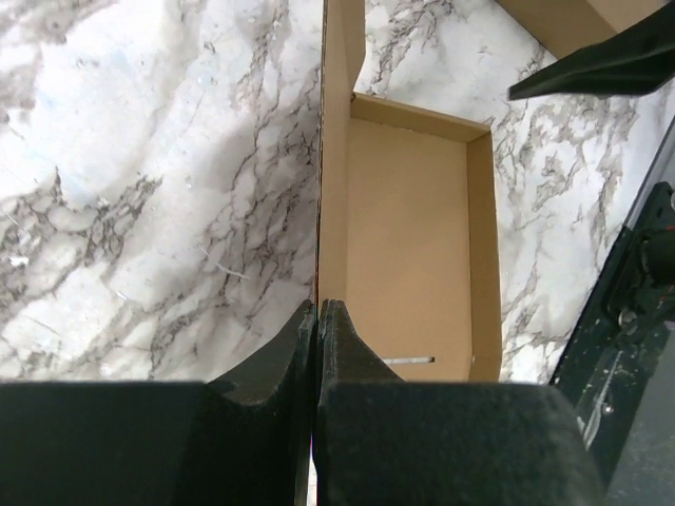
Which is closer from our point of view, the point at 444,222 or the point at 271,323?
the point at 271,323

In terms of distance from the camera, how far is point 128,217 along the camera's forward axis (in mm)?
261

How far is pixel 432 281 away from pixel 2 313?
29.1cm

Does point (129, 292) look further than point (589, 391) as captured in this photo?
No

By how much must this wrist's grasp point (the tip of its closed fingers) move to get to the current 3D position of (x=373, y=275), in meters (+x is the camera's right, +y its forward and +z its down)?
(0.033, 0.176, -0.005)

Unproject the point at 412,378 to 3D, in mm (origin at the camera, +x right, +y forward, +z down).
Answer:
(57, 327, 95)

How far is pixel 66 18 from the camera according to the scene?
25.5 cm

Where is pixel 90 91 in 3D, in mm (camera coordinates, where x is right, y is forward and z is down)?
(-158, 257, -105)

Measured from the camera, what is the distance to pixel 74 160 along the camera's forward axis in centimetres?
25.1

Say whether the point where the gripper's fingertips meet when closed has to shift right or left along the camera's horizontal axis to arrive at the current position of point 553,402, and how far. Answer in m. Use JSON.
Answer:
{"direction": "right", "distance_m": 0.024}

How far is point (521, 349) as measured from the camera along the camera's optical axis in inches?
15.34

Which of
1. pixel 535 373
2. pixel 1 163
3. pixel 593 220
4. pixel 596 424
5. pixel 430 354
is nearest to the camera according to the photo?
pixel 1 163

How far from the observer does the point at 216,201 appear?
0.933 feet

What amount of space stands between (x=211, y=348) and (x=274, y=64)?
0.212m

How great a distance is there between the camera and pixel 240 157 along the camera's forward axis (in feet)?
0.964

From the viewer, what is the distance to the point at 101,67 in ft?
0.857

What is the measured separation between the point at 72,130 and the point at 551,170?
0.422m

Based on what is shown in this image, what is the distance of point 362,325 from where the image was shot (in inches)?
12.51

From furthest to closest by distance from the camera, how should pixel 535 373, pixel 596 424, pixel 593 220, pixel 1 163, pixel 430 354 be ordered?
pixel 593 220
pixel 596 424
pixel 535 373
pixel 430 354
pixel 1 163

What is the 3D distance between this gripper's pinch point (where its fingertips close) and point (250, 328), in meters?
0.152

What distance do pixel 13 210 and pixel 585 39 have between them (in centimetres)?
50.5

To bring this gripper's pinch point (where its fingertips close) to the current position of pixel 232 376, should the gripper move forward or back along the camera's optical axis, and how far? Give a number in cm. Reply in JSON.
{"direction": "back", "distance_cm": 6.8}

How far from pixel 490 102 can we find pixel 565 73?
0.181m

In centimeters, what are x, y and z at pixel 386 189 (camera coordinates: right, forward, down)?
(3.6, 33.4, -5.6)

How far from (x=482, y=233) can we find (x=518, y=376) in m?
0.144

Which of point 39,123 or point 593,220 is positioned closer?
point 39,123

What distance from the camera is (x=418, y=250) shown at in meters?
0.342
